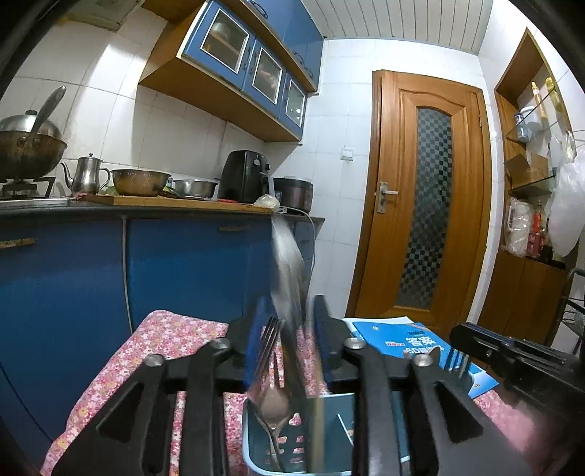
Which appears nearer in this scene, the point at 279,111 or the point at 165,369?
the point at 165,369

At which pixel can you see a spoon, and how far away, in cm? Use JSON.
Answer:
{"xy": [272, 402], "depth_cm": 10.2}

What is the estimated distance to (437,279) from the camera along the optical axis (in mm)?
1159

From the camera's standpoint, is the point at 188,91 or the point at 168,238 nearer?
the point at 168,238

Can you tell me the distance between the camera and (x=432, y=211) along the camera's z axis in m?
1.138

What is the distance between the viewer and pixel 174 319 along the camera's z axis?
0.349 metres

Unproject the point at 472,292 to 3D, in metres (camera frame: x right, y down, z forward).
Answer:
(1.150, 0.302, 1.070)

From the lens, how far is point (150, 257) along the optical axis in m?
0.434

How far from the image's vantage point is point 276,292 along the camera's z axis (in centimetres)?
11.9

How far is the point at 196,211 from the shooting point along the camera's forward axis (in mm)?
532

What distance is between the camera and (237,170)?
1.022 meters

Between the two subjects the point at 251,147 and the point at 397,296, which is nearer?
the point at 397,296

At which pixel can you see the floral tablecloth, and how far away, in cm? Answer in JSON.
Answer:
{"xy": [164, 340], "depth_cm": 28.4}

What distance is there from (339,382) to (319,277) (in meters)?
1.462

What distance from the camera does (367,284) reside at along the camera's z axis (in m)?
1.268

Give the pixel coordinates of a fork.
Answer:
[268,336]

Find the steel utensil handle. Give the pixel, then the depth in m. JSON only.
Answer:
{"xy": [287, 264], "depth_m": 0.126}

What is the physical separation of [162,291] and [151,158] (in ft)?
2.216

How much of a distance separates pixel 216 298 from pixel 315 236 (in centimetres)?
93.7

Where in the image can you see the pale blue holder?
(255, 439)

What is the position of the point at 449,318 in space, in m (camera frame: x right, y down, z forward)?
(1.016, 0.472, 1.133)

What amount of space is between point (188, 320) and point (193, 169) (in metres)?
0.940
